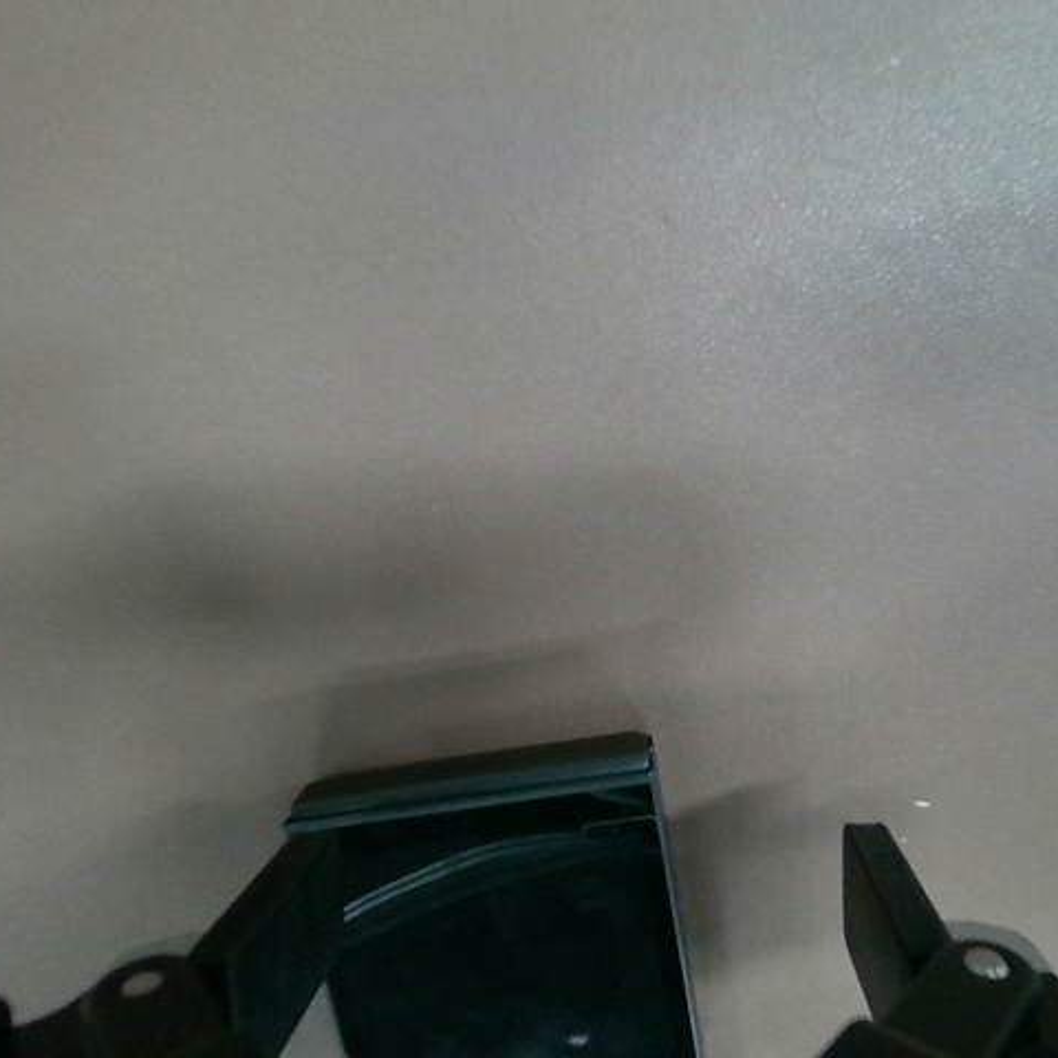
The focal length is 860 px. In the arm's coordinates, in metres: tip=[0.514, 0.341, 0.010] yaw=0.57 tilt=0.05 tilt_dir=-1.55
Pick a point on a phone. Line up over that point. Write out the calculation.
Phone: pixel (501, 913)
Where the gripper would land: (593, 834)
Error right in the picture ~ -0.019 m
Error up in the picture ~ -0.016 m
Picture right, in the arm's axes = (cos(yaw), sin(yaw)) = (cos(0.57), sin(0.57)) = (0.842, 0.540)
Picture up, in the arm's axes = (-sin(yaw), cos(yaw)) = (-0.540, 0.842)
Move = error right * picture right + error up * picture up = -0.019 * (0.842, 0.540) + (-0.016) * (-0.540, 0.842) = (-0.007, -0.024) m
Goal = tip + move = (0.514, 0.341) + (-0.007, -0.024) = (0.507, 0.317) m
Length of the move = sqrt((-0.007)**2 + (-0.024)**2) = 0.025 m
Lined up before the move (within 0.02 m)? 0.025 >= 0.02, so no
